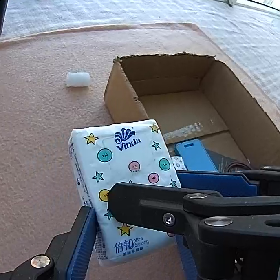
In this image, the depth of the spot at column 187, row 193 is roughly 9.2 centimetres.
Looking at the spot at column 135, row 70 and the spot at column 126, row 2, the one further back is the spot at column 126, row 2.
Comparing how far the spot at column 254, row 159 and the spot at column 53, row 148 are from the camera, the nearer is the spot at column 53, row 148.
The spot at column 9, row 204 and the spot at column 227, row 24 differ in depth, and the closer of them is the spot at column 9, row 204.
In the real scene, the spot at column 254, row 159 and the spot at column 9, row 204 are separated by 30.0 centimetres, point to point.
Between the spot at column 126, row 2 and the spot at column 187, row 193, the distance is 55.4 centimetres.
